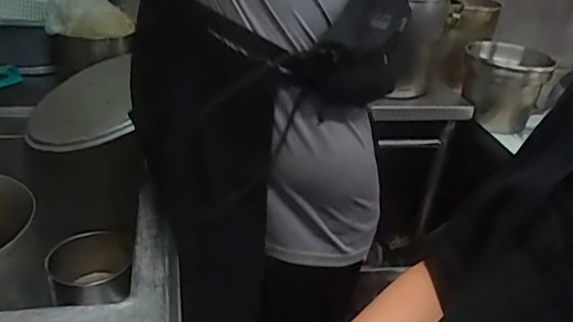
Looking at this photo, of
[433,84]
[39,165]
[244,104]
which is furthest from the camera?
[433,84]

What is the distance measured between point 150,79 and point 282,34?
9.10 inches

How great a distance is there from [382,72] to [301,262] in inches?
12.06

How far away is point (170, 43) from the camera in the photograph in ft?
2.25

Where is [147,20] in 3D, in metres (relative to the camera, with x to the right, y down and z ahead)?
(-0.167, -0.168, 0.643)

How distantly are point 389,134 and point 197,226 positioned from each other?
78.9 cm

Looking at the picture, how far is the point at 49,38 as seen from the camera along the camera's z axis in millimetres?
1318

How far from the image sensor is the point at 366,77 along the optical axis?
2.243 ft

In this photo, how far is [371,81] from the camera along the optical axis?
69.6cm

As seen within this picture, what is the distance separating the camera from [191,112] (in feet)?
2.62

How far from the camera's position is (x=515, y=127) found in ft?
4.66

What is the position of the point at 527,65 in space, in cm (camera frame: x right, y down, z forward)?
(60.1, -23.9, 133.1)

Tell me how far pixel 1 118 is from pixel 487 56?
121.7cm

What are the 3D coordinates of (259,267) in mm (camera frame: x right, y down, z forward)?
(-38, 153, 768)

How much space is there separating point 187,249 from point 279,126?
20.1 cm

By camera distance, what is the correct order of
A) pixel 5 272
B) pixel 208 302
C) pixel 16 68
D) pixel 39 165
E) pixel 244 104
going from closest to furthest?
1. pixel 208 302
2. pixel 244 104
3. pixel 39 165
4. pixel 5 272
5. pixel 16 68

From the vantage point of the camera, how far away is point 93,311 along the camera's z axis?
0.66 m

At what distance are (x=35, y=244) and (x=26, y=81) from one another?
0.45 metres

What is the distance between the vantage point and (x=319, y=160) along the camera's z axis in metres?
0.76

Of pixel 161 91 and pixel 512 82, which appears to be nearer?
pixel 161 91

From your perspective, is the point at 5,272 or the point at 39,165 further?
the point at 5,272

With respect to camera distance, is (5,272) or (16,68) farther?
(16,68)

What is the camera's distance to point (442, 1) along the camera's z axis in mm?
1315
